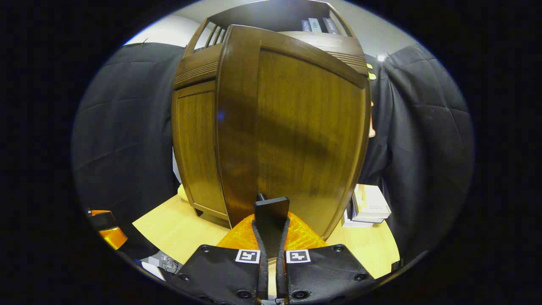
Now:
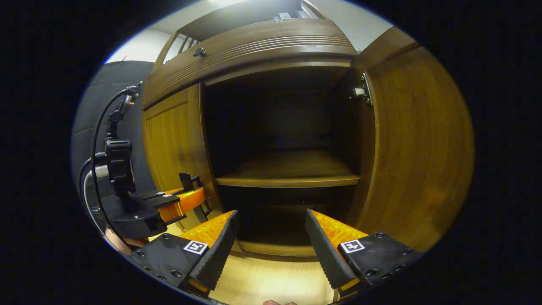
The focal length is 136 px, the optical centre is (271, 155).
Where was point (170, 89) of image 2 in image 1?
[212, 74]
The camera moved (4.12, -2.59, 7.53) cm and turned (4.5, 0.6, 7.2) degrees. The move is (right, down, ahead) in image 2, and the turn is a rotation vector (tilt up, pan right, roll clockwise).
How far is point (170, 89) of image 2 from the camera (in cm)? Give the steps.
Same point in image 1: (212, 74)
Lens distortion: too large to triangulate
Depth ≈ 19.9 cm
